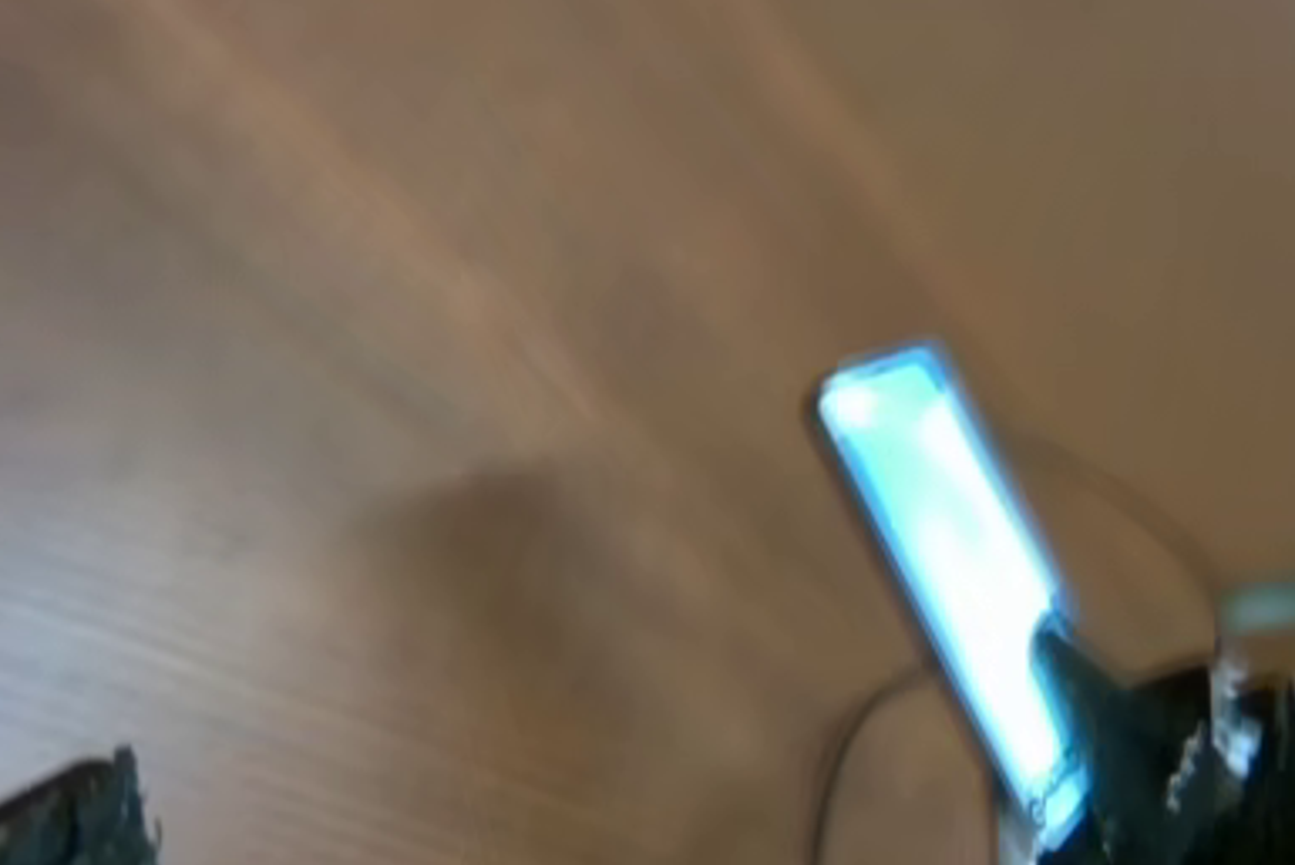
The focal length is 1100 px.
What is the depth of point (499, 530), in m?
0.45
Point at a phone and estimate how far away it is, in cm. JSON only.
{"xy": [896, 419], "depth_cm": 36.2}
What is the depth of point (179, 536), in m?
0.35
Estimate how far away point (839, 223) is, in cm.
71.8
